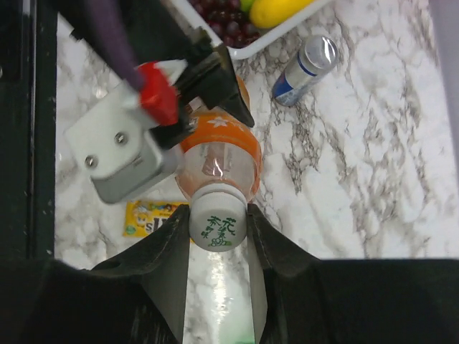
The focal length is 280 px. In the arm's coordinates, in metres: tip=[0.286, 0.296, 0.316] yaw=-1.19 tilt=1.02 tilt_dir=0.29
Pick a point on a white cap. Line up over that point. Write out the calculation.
White cap: pixel (217, 225)
Going straight down, the gripper lands at: (219, 210)
Gap right in the picture ≈ -0.002 m
Gap up in the picture ≈ -0.007 m
Picture right, in the arm's axes = (cos(yaw), sin(yaw)) = (cos(-1.19), sin(-1.19)) = (0.372, -0.928)
Picture up, in the arm's axes = (-sin(yaw), cos(yaw)) = (0.928, 0.372)
Move = gap right × picture right + gap up × picture up = -0.002 × (0.372, -0.928) + (-0.007) × (0.928, 0.372) = (-0.007, -0.001) m
New position = tip + move = (0.286, 0.296) + (-0.007, -0.001) = (0.279, 0.295) m
Length of the move = √((-0.007)² + (-0.001)²) = 0.007 m
Lined up before moving (within 0.02 m)? 0.007 < 0.02, so yes
